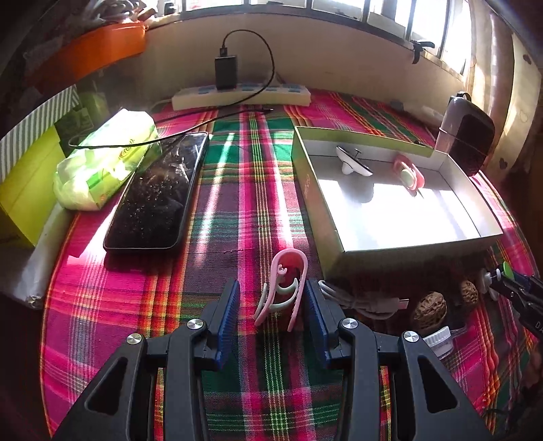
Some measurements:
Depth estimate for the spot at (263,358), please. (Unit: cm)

around 10.5 centimetres

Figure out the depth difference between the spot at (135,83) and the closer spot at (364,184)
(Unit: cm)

around 10.9 centimetres

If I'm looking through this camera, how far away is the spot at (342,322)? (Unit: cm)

around 7.7 centimetres

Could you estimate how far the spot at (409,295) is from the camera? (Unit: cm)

around 12.8 centimetres

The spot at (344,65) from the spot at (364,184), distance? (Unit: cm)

around 40.4 centimetres

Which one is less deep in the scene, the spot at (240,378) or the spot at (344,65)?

the spot at (240,378)

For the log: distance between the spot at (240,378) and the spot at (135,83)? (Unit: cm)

around 54.7 centimetres

